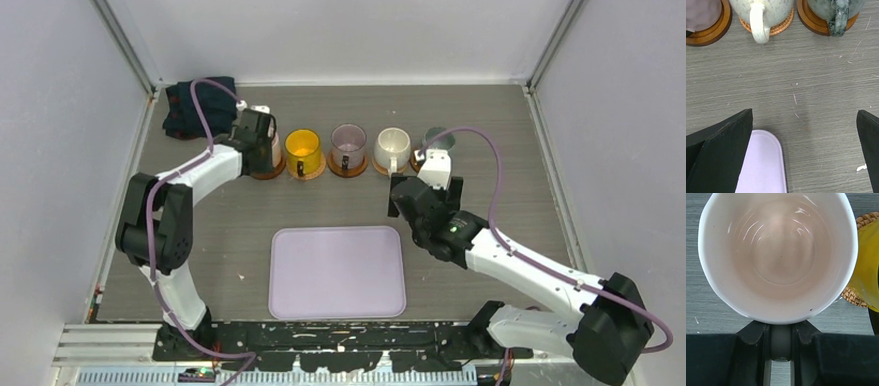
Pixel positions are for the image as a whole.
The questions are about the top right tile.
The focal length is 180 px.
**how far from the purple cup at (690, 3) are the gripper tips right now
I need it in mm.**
About 215mm.

